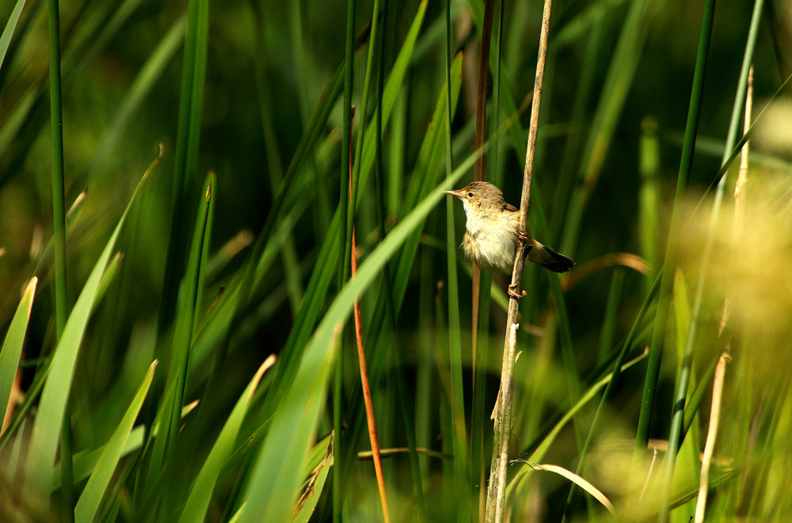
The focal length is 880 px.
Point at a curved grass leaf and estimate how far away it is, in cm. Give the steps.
Location: (65, 373)
Edges: (29, 486), (158, 157)
Size in the image = √((158 - 29)² + (486 - 157)²) = 353 px
Physical size ≈ 32.1 cm
Depth = focal length × physical size / size in the image = 880 × 32.1 / 353 = 80.0 cm
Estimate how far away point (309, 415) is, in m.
0.644
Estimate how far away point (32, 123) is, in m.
1.046
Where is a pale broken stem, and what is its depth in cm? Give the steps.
Location: (744, 161)
Edges: (736, 236), (752, 66)
Size in the image = √((752 - 736)² + (236 - 66)²) = 171 px
Physical size ≈ 15.4 cm
Depth = focal length × physical size / size in the image = 880 × 15.4 / 171 = 79.3 cm
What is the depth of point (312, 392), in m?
0.641
